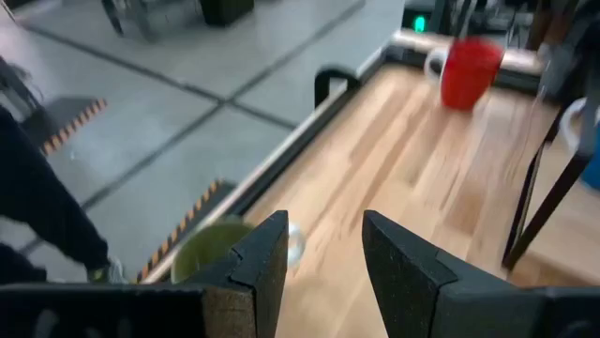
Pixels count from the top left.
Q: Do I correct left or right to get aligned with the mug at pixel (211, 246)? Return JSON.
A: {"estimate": "left"}
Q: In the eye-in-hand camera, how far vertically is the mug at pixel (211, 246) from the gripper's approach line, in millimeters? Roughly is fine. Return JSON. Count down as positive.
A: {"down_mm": 127}
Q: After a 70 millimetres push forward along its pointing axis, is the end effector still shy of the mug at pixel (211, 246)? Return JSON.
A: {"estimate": true}
